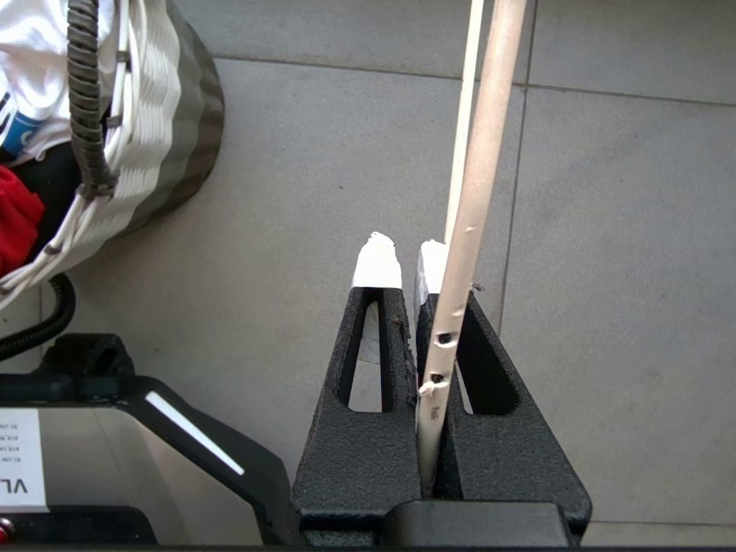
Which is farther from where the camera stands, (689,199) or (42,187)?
(689,199)

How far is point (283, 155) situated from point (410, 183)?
164mm

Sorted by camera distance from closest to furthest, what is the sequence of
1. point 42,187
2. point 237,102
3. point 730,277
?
point 42,187 → point 237,102 → point 730,277

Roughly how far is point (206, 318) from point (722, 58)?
0.745 metres

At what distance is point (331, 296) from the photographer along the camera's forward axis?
2.233 feet

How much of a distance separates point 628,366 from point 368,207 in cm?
43.3

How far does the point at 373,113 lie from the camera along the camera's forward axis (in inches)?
25.25

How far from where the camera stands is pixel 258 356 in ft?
2.256

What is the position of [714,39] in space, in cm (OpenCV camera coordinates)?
(43.8, -29.9, 64.7)

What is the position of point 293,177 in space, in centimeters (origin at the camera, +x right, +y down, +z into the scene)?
(-9.5, -12.5, 64.9)

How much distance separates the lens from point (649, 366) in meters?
0.732

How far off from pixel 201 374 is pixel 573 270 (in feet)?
1.706

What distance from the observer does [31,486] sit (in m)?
0.432

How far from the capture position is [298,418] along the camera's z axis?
706 mm

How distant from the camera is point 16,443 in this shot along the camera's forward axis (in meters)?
0.425

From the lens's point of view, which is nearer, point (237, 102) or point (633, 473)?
point (237, 102)

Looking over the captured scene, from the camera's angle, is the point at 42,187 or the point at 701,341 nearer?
the point at 42,187

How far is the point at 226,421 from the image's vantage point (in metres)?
0.698

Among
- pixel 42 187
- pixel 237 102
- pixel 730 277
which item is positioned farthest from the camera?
pixel 730 277

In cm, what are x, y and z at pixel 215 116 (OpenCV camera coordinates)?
(-17.3, -18.1, 57.8)

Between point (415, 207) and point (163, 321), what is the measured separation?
36.0 cm

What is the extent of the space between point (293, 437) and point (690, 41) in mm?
731

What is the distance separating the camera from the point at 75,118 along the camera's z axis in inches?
9.61
